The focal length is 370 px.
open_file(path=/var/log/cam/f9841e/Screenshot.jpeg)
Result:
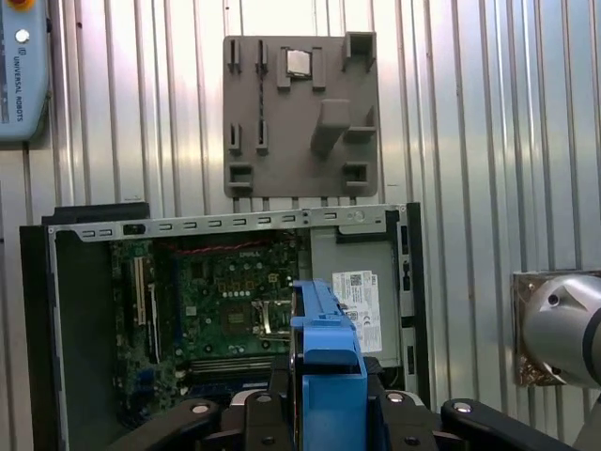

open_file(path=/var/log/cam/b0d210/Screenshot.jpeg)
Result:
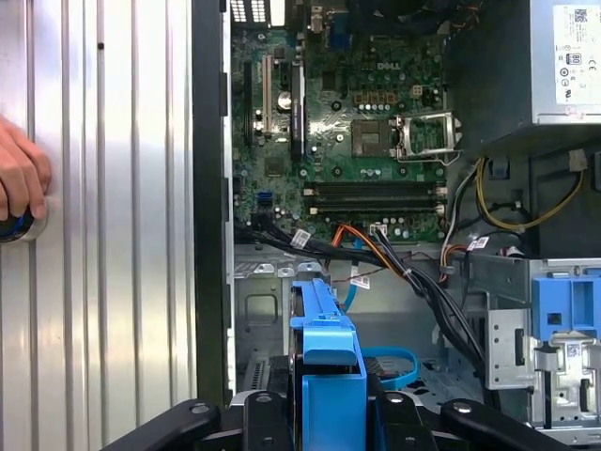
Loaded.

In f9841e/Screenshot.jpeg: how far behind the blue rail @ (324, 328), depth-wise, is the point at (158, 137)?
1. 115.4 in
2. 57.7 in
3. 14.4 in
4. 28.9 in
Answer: 3
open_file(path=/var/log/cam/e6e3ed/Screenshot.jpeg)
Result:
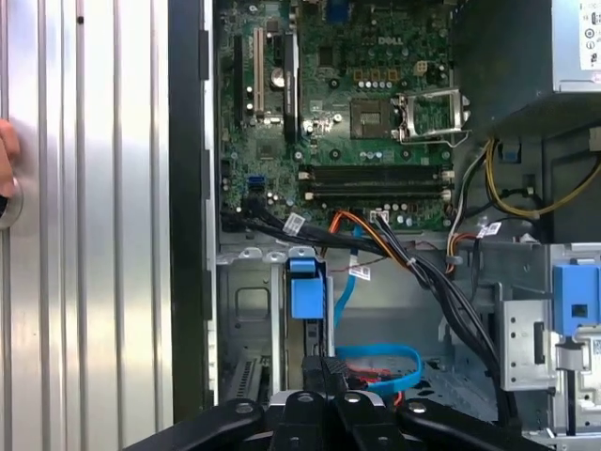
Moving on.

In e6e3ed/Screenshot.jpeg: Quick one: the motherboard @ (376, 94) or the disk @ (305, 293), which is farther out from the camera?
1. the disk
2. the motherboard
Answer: 2
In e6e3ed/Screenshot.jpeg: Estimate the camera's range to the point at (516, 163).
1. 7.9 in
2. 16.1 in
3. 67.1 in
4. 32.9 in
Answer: 2
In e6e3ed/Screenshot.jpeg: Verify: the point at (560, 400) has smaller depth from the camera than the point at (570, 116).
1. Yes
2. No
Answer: 1
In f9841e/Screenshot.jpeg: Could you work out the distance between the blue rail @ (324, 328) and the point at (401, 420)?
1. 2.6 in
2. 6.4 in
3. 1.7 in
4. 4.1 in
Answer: 3
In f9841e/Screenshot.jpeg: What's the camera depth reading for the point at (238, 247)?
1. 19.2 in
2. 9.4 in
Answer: 1
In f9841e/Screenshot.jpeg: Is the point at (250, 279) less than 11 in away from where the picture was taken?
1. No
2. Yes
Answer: 1
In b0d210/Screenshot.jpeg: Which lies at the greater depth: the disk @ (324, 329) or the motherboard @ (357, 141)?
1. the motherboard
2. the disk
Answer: 1
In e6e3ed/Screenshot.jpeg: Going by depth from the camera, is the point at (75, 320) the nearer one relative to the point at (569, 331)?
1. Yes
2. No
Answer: 2
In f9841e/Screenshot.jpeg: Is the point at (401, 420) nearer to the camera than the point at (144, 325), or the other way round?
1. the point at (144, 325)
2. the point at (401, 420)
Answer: 2
